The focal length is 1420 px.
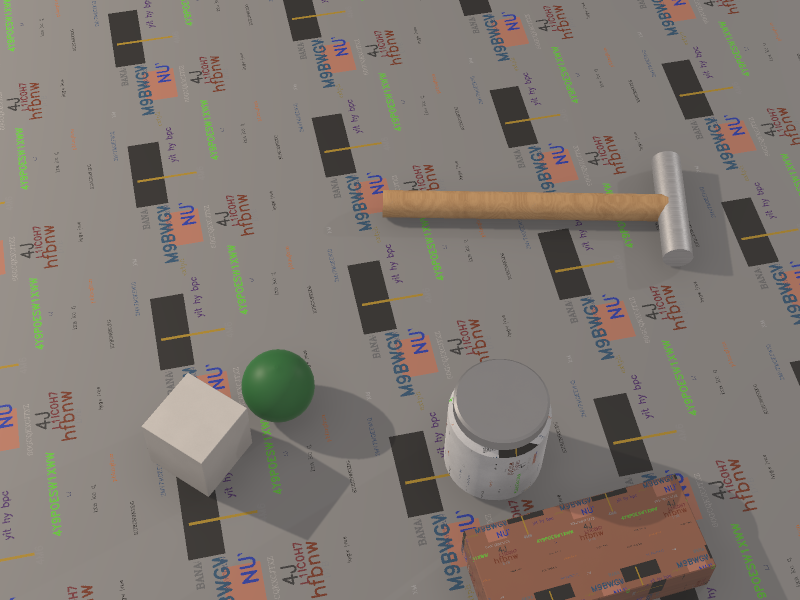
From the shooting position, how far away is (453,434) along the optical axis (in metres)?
1.080

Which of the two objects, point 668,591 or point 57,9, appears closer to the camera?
point 668,591

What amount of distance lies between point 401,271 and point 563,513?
280 millimetres

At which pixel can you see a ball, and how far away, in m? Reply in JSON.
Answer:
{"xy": [278, 385], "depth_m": 1.122}

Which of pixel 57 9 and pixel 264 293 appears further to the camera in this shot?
pixel 57 9

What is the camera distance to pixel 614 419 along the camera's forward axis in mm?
1174

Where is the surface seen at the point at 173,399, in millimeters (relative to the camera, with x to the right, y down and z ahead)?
(-177, 78, 1111)

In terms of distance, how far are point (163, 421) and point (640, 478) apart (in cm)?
38.2

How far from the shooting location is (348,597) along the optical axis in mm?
1085

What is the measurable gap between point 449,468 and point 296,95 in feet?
1.402

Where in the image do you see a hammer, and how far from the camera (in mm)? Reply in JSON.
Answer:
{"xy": [566, 206], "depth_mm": 1266}

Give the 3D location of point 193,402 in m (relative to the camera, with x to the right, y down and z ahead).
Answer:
(-0.161, 0.080, 1.109)

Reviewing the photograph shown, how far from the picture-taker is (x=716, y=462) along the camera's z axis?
1.154m

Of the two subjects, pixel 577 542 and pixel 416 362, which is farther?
pixel 416 362

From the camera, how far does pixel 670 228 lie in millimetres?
1252

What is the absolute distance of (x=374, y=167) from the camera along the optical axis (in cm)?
131.6

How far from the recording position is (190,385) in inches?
44.01

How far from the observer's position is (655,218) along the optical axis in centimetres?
127.2
